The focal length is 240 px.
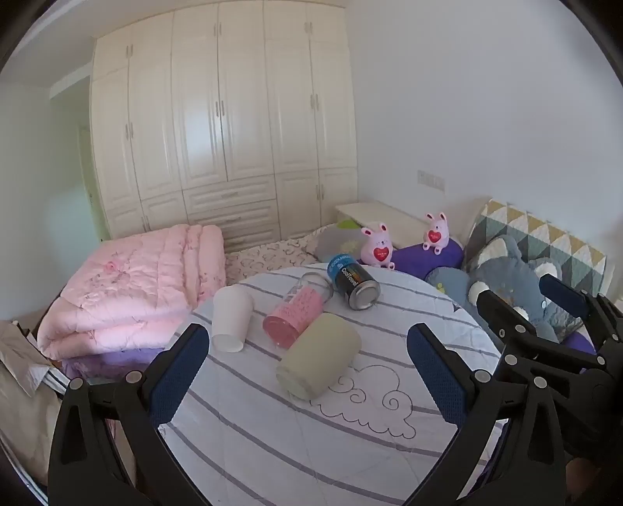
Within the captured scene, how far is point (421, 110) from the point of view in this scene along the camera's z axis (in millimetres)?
1171

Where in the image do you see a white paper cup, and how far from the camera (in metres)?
(230,320), 0.340 metres

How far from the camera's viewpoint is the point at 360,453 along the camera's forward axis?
0.191 m

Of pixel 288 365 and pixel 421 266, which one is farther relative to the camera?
pixel 421 266

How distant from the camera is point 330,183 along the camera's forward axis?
2.104 metres

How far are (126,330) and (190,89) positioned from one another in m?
1.761

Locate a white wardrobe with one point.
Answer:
(221,117)

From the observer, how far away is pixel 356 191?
7.264 ft

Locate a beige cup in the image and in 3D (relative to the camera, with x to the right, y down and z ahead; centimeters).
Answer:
(319,356), at (1.6, 11.9, 26.6)

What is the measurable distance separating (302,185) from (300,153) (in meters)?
0.280

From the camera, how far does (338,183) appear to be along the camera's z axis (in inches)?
83.87

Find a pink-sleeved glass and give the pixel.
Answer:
(297, 309)

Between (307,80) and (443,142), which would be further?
(307,80)

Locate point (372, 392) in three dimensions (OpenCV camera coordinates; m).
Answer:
(0.085, 0.176, 0.267)

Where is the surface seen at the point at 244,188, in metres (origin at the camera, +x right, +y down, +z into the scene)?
(-0.509, -0.561, 1.890)

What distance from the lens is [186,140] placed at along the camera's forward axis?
5.150ft

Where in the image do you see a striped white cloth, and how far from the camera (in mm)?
[295,436], 218 mm

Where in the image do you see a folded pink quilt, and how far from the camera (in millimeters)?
(132,287), 781 millimeters

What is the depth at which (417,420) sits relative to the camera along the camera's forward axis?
217 millimetres

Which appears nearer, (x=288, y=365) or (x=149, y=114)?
(x=288, y=365)

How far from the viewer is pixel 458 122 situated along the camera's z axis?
94.6cm

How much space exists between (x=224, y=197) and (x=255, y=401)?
1.839 metres

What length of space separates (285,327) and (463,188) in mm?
1238
